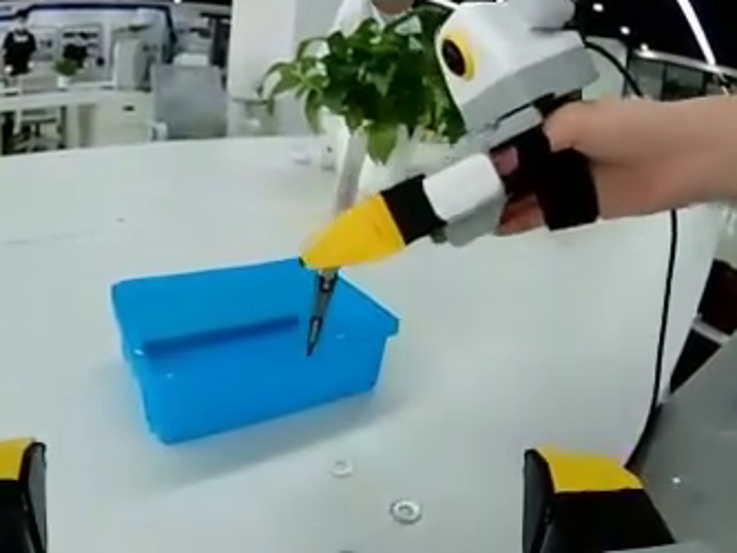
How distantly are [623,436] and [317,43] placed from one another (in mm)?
767

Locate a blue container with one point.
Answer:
(242,352)

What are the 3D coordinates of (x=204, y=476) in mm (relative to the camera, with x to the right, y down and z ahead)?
(-85, 112, 228)

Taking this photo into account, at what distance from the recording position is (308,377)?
281 millimetres

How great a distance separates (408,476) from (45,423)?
0.221 meters

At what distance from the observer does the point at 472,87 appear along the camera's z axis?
24.0 cm

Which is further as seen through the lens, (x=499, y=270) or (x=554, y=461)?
(x=499, y=270)

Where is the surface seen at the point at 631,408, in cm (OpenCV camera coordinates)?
(21.8, 11.1, 32.9)

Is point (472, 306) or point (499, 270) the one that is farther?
point (499, 270)

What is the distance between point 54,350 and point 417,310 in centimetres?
32.0

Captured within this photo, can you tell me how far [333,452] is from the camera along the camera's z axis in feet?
0.871

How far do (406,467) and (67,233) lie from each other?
1.578 feet

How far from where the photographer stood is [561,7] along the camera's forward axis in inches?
7.84

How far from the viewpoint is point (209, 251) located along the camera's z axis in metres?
0.504

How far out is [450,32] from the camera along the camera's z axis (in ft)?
0.747

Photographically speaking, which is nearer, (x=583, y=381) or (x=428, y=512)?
(x=428, y=512)

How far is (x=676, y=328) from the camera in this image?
1.520 feet

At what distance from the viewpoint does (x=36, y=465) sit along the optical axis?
0.265 feet

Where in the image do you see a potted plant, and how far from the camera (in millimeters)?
[377,78], 680 millimeters
